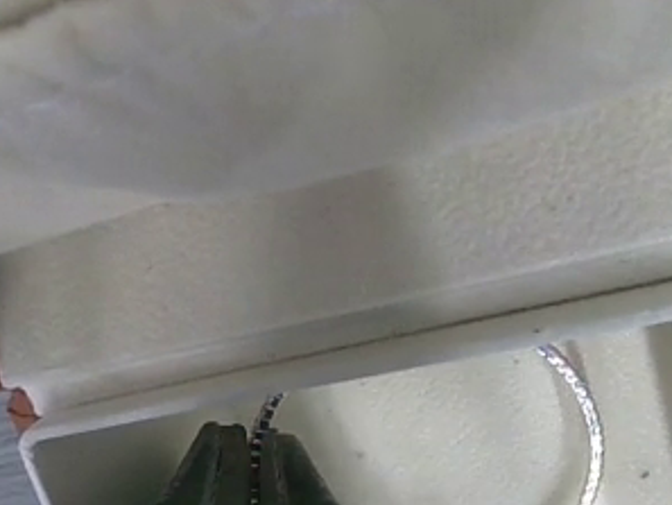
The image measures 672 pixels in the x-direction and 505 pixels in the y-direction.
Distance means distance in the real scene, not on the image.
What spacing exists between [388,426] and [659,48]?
0.10m

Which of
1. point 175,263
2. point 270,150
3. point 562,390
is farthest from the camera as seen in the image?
point 562,390

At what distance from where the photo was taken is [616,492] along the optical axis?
154 mm

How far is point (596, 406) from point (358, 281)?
0.07 m

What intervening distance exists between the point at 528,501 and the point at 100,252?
0.09 meters

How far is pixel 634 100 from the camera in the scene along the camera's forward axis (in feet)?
0.28

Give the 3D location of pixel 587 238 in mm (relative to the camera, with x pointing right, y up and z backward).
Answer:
(24, 1, -89)

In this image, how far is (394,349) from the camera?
9.5 cm

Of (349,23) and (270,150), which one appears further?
(270,150)

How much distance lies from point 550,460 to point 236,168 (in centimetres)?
9.7

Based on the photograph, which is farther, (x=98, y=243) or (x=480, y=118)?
(x=98, y=243)

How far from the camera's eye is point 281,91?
0.220 ft

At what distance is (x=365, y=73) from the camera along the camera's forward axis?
6.7 centimetres

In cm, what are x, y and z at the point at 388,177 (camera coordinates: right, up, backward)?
(0.5, 0.7, -9.3)

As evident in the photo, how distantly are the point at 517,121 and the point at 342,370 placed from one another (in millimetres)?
32

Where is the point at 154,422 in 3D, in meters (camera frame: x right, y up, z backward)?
(-0.030, -0.028, -0.142)

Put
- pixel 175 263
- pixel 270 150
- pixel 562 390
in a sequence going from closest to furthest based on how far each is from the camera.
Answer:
pixel 270 150 → pixel 175 263 → pixel 562 390

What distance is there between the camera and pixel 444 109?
0.08 m

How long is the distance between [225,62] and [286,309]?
0.04 m

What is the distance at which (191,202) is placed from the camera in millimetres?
98

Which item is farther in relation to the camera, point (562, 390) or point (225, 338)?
point (562, 390)

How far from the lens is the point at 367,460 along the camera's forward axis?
0.541 ft

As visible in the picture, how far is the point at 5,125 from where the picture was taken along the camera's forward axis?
63 mm
